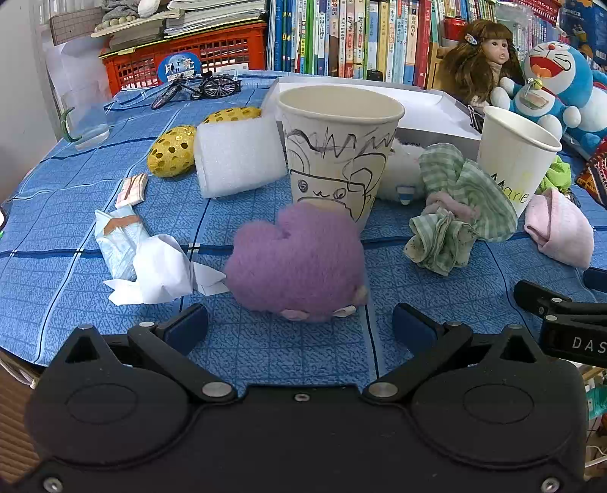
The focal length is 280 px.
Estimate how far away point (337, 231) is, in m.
0.150
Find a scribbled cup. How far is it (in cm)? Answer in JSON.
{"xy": [340, 152], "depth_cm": 13.8}
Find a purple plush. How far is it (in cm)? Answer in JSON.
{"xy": [296, 262], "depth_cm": 13.4}
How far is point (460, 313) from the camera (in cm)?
14.7
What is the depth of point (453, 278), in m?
0.164
